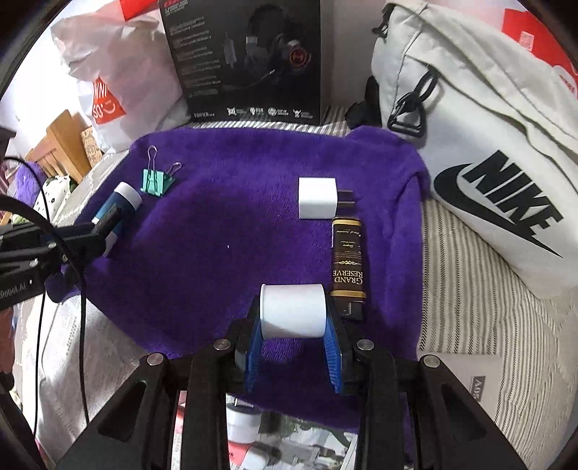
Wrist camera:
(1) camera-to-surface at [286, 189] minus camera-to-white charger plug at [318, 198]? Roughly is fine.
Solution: 4 centimeters
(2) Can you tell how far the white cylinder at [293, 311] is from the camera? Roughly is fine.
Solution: 10 centimeters
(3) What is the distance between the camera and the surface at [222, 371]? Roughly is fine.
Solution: 6 centimeters
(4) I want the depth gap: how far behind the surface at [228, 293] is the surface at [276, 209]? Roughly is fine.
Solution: 3 centimeters
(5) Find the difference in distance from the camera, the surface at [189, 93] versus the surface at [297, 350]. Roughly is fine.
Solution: 12 centimeters
